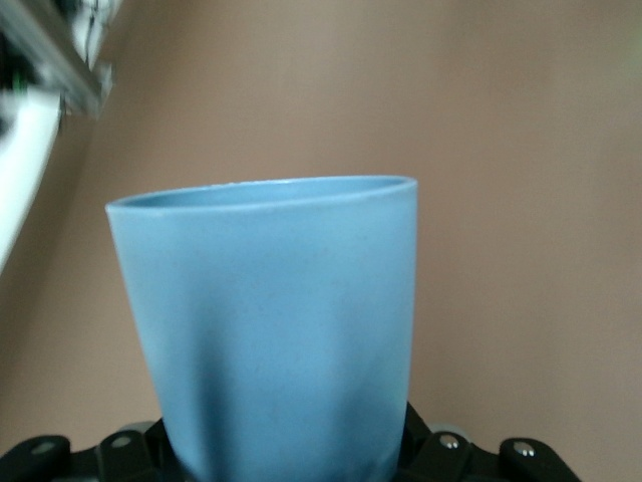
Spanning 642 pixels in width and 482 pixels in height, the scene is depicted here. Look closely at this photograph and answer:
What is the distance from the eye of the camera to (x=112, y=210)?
79 mm

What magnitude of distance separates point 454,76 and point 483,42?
8.9 cm

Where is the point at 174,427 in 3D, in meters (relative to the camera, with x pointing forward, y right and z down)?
(0.096, -0.037, 0.045)

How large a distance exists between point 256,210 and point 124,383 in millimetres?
496

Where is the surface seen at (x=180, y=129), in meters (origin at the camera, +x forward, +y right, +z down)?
(0.567, -0.211, -0.170)

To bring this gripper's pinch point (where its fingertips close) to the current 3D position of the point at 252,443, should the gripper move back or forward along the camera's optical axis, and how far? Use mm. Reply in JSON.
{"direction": "back", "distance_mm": 76}

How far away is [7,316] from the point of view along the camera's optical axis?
0.483 m

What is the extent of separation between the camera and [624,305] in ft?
1.771

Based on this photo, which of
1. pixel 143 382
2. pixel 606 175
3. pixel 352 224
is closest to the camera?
pixel 352 224

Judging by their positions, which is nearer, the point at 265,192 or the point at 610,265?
the point at 265,192

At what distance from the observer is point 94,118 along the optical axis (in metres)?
0.561

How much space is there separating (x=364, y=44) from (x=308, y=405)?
653 mm

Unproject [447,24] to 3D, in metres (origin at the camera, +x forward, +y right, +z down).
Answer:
(0.649, 0.208, -0.371)

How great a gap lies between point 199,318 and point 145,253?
1.7 cm

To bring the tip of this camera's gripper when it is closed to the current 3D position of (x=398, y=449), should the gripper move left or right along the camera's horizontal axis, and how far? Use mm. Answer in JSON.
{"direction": "right", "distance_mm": 32}

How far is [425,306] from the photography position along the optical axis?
1.712 feet

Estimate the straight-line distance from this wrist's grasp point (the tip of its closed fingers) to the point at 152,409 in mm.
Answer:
385

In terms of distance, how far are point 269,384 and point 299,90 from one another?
579 mm

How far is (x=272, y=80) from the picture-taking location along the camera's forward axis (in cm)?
59.8

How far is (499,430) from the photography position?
19.15 inches

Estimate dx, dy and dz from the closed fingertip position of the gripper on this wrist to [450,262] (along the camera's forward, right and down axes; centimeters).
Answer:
(37.6, 18.7, -3.8)

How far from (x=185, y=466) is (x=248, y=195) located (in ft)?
0.257

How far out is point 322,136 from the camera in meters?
0.578

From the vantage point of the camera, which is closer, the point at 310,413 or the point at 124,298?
the point at 310,413

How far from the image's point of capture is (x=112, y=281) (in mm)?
503

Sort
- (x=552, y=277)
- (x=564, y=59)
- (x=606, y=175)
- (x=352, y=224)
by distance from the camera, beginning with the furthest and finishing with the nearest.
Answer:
(x=564, y=59)
(x=606, y=175)
(x=552, y=277)
(x=352, y=224)

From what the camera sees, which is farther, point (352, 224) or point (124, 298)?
point (124, 298)
